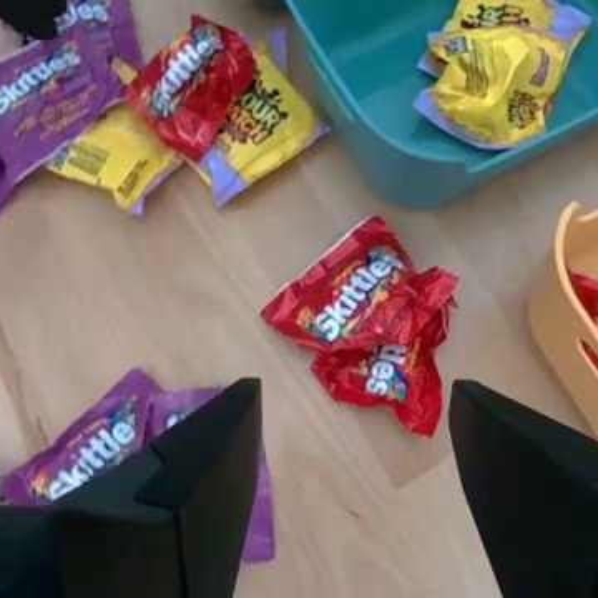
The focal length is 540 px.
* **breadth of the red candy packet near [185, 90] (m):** 0.045
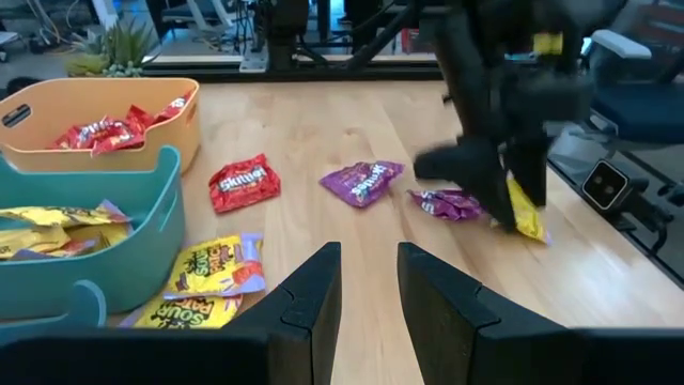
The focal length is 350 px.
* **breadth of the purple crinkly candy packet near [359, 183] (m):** 0.085
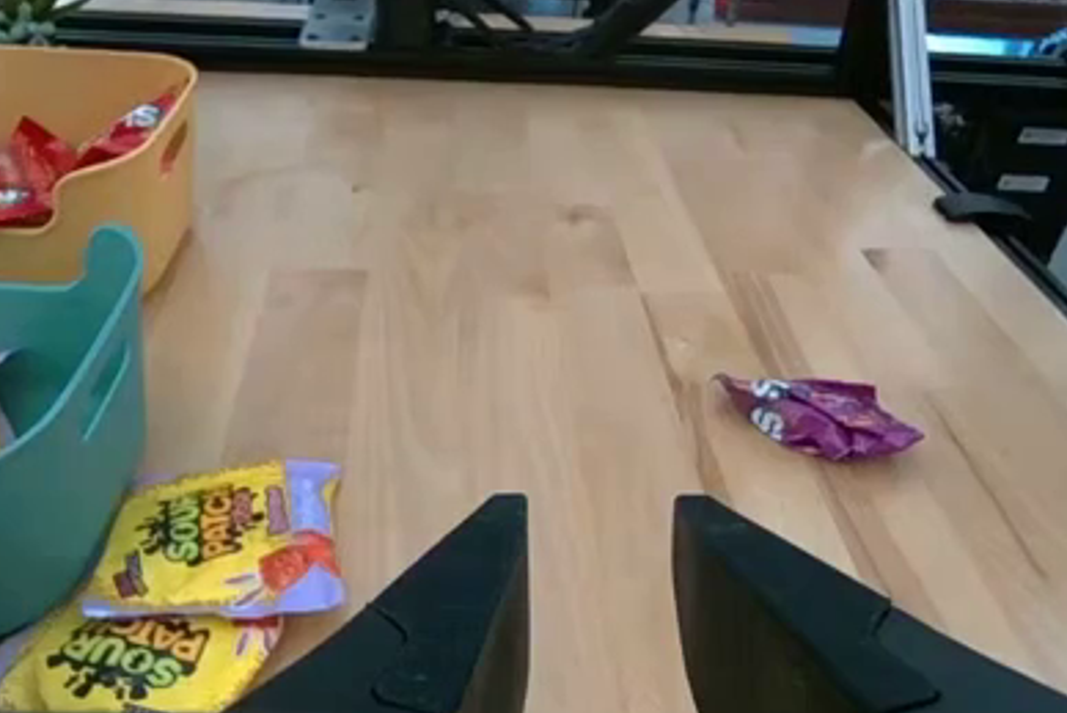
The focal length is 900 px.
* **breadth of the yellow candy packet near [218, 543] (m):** 0.071
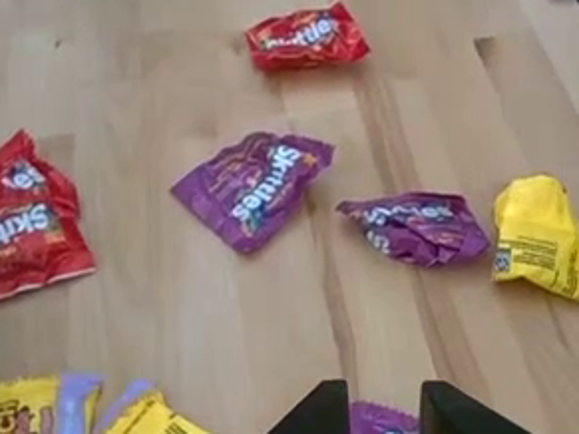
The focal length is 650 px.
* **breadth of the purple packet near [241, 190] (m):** 0.078
